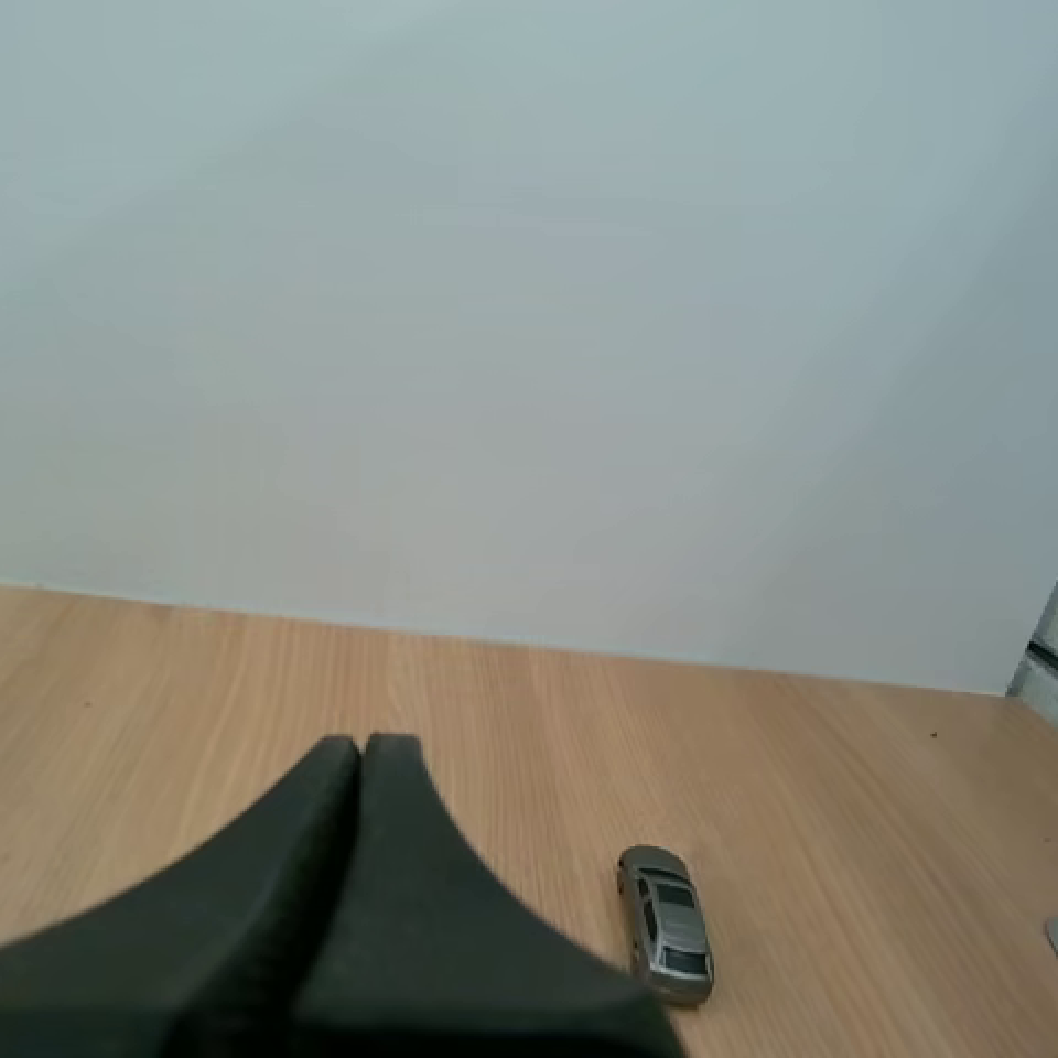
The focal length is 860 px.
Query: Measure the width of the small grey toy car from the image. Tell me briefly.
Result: The real-world width of the small grey toy car is close to 3 centimetres.
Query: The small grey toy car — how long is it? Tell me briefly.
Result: The longest measurement of the small grey toy car is around 6 centimetres.
